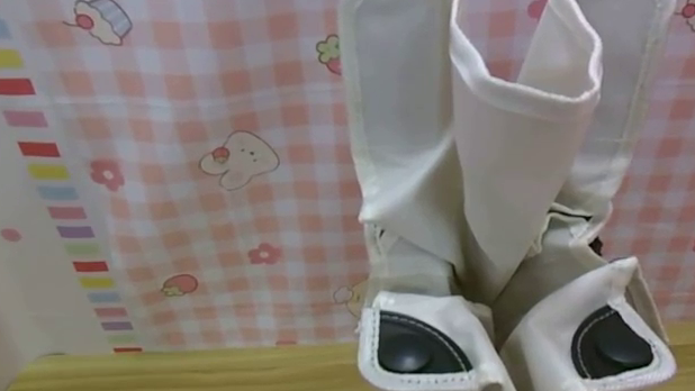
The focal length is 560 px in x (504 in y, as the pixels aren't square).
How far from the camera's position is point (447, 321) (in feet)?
0.914

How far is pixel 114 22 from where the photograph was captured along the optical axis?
1.603 feet

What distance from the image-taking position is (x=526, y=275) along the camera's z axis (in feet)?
1.103

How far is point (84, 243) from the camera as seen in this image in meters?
0.639

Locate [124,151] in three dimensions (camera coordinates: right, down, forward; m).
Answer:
(-0.204, -0.044, 0.556)

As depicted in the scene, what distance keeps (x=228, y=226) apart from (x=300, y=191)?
0.287 ft

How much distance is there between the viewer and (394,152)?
12.49 inches

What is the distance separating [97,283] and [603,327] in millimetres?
580

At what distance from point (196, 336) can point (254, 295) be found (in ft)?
0.347

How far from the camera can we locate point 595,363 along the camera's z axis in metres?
0.242

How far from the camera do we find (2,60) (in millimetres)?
519

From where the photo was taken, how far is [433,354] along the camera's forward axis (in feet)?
0.858

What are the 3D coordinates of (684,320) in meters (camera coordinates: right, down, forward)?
(0.432, 0.178, 0.669)

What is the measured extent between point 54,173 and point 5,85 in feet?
0.319

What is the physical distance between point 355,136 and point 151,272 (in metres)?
0.418

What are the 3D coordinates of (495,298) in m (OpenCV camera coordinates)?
(0.099, 0.077, 0.366)

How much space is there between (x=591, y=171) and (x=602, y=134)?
0.025m

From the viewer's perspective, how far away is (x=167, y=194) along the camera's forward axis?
22.62 inches
